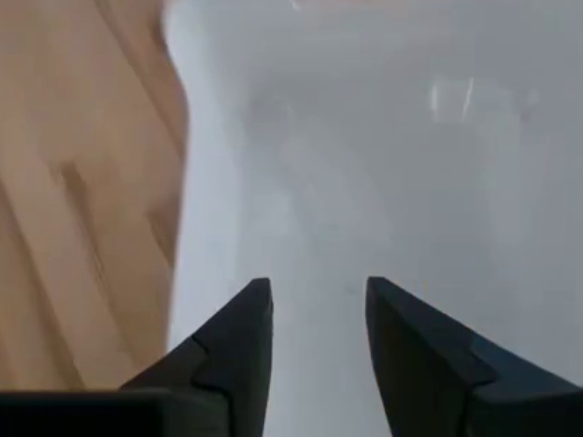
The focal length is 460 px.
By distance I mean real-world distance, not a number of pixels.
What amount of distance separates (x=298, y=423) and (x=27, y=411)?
0.24 meters

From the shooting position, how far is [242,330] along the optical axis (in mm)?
75

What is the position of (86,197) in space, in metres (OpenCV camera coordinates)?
(-0.139, -0.014, 0.303)

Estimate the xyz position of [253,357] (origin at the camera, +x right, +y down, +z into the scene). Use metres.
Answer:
(-0.006, 0.022, 0.071)

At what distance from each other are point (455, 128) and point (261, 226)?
0.12 metres

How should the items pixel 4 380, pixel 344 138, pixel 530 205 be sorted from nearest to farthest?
pixel 530 205, pixel 344 138, pixel 4 380

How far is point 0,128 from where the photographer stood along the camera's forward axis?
12.85 inches

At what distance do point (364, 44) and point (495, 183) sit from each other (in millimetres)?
110

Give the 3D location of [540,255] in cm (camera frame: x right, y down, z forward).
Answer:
(12.8, 1.9, 23.7)

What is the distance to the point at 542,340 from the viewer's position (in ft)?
0.76

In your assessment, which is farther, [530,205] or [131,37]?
[131,37]

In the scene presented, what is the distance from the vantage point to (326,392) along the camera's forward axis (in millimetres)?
253

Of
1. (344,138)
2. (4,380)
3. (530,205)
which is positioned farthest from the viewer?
(4,380)

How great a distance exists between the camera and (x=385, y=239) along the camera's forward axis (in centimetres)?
25.5

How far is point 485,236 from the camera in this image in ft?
0.80

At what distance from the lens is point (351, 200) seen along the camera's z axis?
0.860 ft

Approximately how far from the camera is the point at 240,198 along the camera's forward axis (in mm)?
278

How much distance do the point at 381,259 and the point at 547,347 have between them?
0.304ft

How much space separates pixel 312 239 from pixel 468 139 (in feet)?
0.34

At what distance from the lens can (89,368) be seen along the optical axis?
28.8cm

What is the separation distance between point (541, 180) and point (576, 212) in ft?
0.08

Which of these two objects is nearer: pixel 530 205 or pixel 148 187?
pixel 530 205

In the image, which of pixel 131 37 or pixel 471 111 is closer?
pixel 471 111
